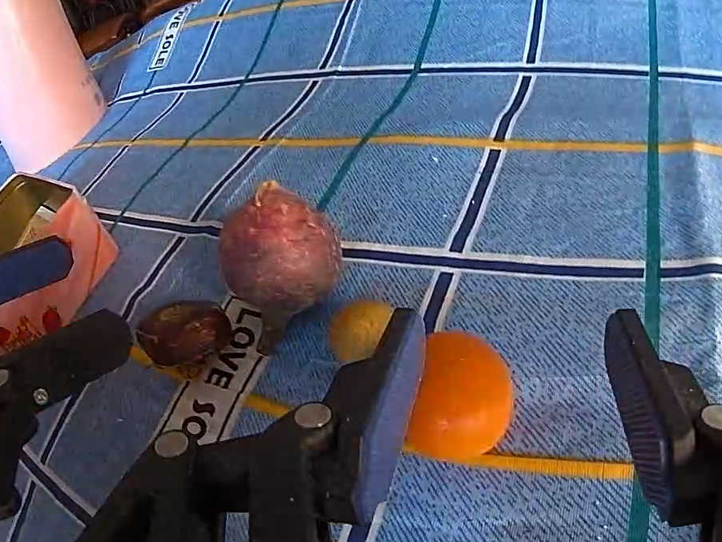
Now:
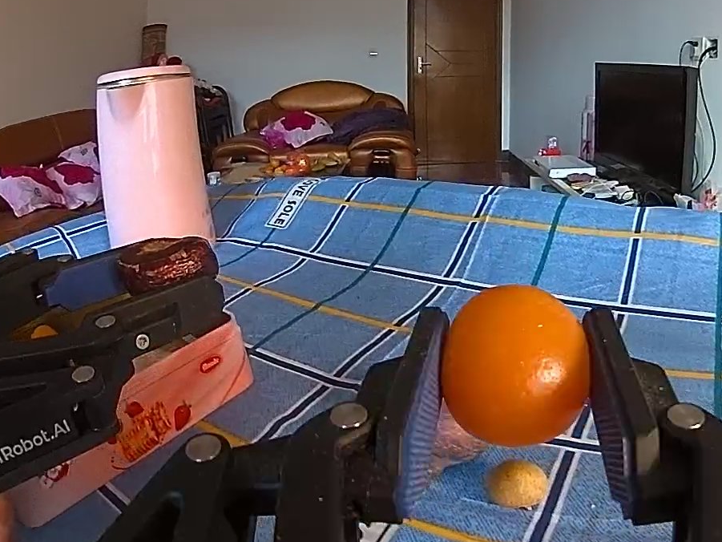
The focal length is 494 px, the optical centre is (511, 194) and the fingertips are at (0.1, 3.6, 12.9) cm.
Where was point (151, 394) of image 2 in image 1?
[12, 315]
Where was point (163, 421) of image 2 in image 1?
[29, 331]
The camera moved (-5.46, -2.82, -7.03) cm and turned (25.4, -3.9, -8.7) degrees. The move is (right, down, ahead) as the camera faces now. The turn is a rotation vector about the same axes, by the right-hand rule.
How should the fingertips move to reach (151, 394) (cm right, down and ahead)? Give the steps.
Match in image 1: (12, 315)
Lens distortion: too large to triangulate
Depth by eye ≈ 19.8 cm
Right of the camera ≈ -19.6 cm
Down from the camera ≈ 10.9 cm
From the fingertips = (right, down, depth) − fingertips = (-19.6, 10.9, 19.8) − (0.1, 3.6, 12.9) = (-19.7, 7.3, 6.9) cm
Would the fingertips close on that exact spot? no
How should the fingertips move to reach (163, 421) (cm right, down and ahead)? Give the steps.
Match in image 1: (29, 331)
Lens distortion: too large to triangulate
Depth by eye ≈ 20.4 cm
Right of the camera ≈ -19.7 cm
Down from the camera ≈ 12.8 cm
From the fingertips = (right, down, depth) − fingertips = (-19.7, 12.8, 20.4) − (0.1, 3.6, 12.9) = (-19.8, 9.2, 7.5) cm
Would the fingertips close on that exact spot? no
